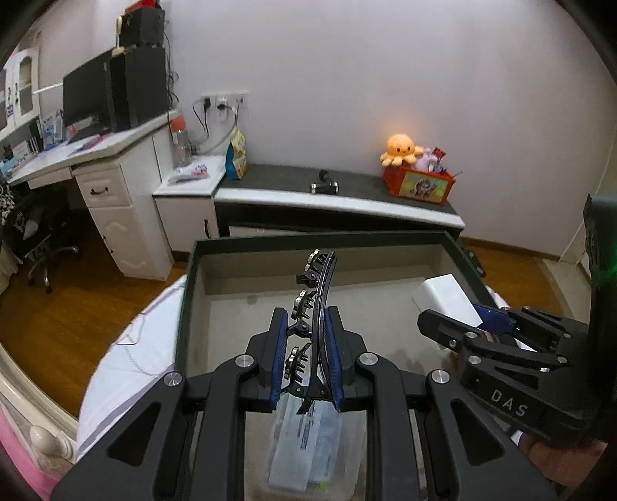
Which is farther from the spot the photo was taken from, point [125, 194] or point [393, 351]?
Answer:
point [125, 194]
Compare the depth of point [145, 193] and point [122, 159]. Which is farther?
Answer:
point [145, 193]
camera to point [301, 229] distance pls
In centimetres, please.
Answer:
100.8
Point [257, 445] is how far from the camera? In centimetres, please.
Answer:
13.1
Where along the depth axis is point [297, 429], counting from the camera? In centimetres, please.
Answer:
11.9
